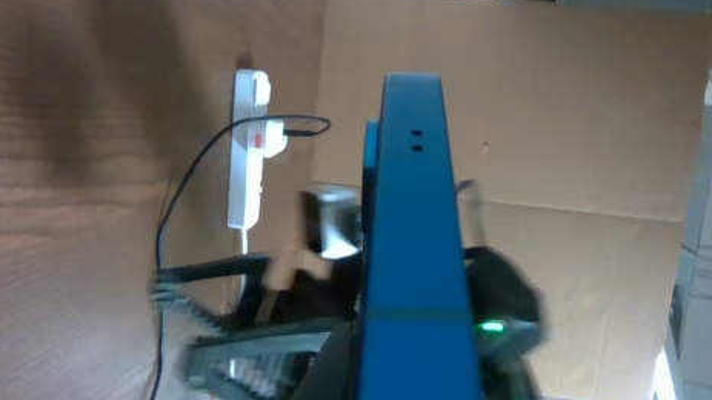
Operator: Which of the cardboard wall at (577,113) and the socket strip at (249,150) is at the front, depth-wise?
a: the socket strip
b: the cardboard wall
Robot: a: the socket strip
Operator: Which is closer to the camera if you compare the point at (6,334) and the phone at (411,220)?
a: the phone at (411,220)
b: the point at (6,334)
Robot: a: the phone at (411,220)
Operator: Which one is more in the foreground, the point at (503,68) or the point at (240,243)?
a: the point at (240,243)
b: the point at (503,68)
Robot: a: the point at (240,243)
Operator: What distance is there between the phone at (411,220) and the cardboard wall at (577,113)?
a: 2022 millimeters
b: 972 millimeters
c: 224 millimeters
d: 467 millimeters
Robot: b: 972 millimeters
Operator: Which one is farther, camera-wise: the point at (131,133) or the point at (626,366)?
a: the point at (131,133)
b: the point at (626,366)
Robot: b: the point at (626,366)
